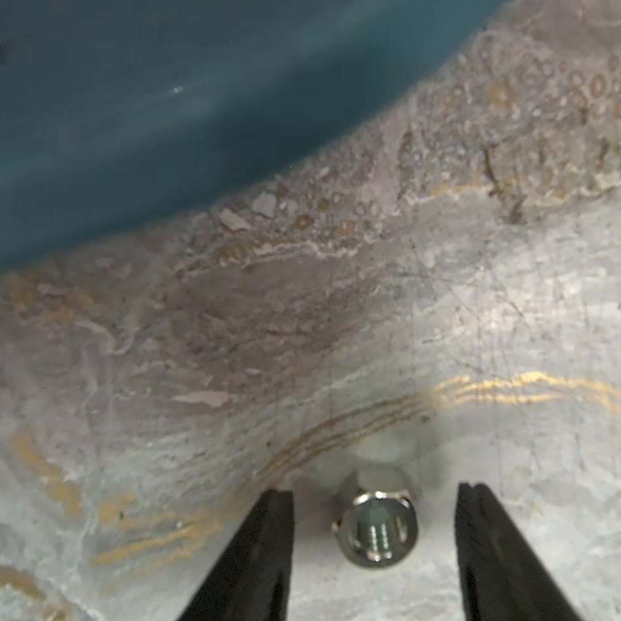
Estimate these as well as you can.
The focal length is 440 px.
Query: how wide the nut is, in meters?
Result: Around 0.019 meters, I'd say.
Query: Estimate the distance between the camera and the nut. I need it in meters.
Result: 0.104 meters or so.
